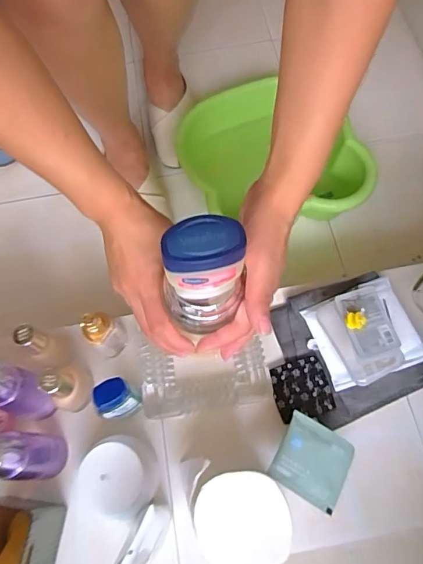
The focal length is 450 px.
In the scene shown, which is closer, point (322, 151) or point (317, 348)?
point (322, 151)

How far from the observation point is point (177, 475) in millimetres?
521

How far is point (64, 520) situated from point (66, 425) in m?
0.098

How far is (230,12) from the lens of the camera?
3.007ft

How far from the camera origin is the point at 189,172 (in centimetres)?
67.4

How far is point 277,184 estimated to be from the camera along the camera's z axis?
0.318m

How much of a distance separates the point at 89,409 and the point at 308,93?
1.416ft

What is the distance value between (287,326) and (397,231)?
30.1 cm

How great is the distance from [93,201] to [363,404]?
391 mm

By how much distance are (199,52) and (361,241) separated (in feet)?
1.742

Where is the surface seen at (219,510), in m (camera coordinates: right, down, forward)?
(0.007, 0.198, 0.405)

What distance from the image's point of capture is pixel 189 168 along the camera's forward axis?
0.674m

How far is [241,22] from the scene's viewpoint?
907 millimetres

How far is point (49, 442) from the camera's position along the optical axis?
0.505m

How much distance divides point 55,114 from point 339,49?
8.17 inches

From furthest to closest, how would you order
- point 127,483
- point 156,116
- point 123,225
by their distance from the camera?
point 156,116, point 127,483, point 123,225

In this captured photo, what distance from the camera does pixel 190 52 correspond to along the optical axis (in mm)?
909

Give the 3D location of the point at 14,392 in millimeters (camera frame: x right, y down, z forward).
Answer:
(-196, 108, 454)

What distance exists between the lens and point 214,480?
41.4cm

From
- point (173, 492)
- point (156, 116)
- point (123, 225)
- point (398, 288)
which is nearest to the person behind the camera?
point (123, 225)

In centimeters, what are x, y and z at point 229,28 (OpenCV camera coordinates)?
(3.8, -53.6, 90.8)

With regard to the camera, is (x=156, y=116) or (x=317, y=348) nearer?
(x=317, y=348)
